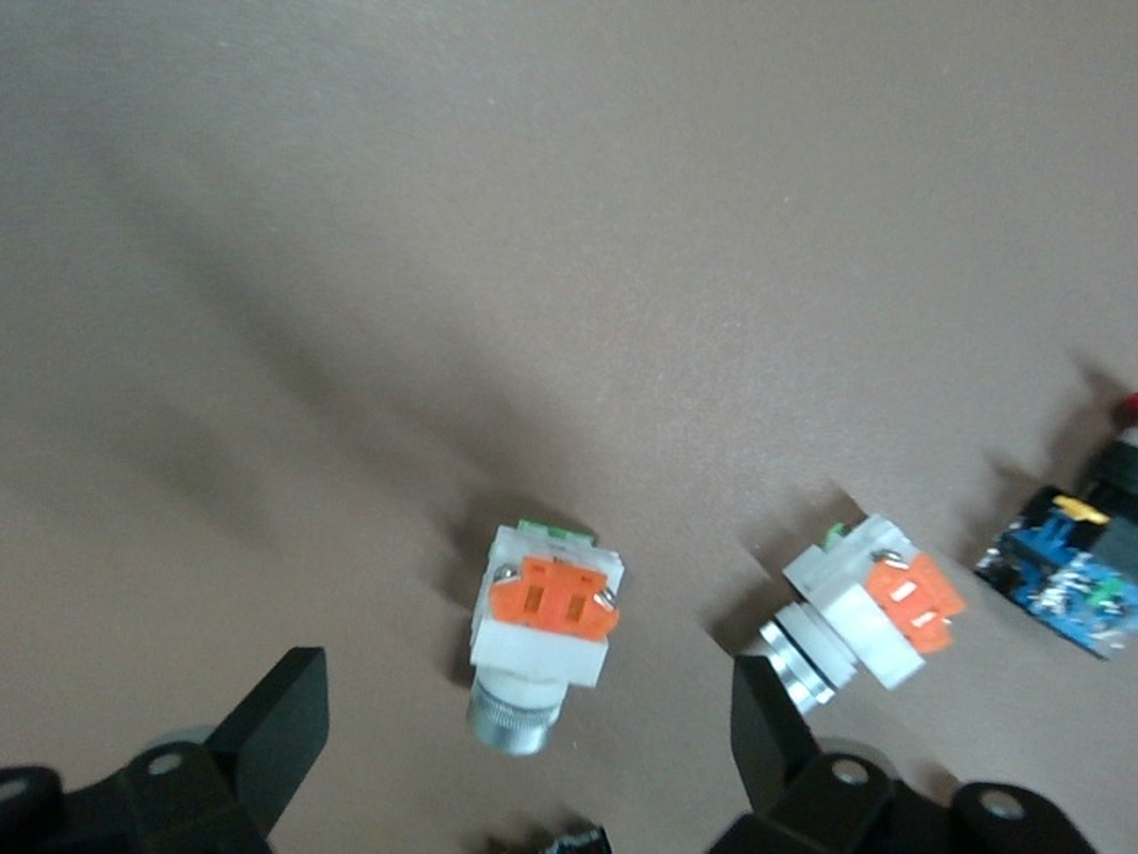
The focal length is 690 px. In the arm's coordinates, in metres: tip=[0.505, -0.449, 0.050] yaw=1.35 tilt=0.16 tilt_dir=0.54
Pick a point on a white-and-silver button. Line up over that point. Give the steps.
White-and-silver button: pixel (541, 623)
Where the gripper would land: (526, 645)
Gap right in the picture ≈ 0.004 m
Gap up in the picture ≈ 0.006 m
Picture right, in the arm's axes = (cos(yaw), sin(yaw)) = (cos(1.35), sin(1.35)) = (0.219, 0.976)
Picture up, in the arm's axes = (-sin(yaw), cos(yaw)) = (-0.976, 0.219)
Move = gap right × picture right + gap up × picture up = 0.004 × (0.219, 0.976) + 0.006 × (-0.976, 0.219) = (-0.005, 0.005) m
Goal = tip + move = (0.505, -0.449) + (-0.005, 0.005) = (0.500, -0.444) m
Length of the move = √((-0.005)² + 0.005²) = 0.007 m
Already lined up (within 0.02 m)? 0.007 < 0.02, so yes
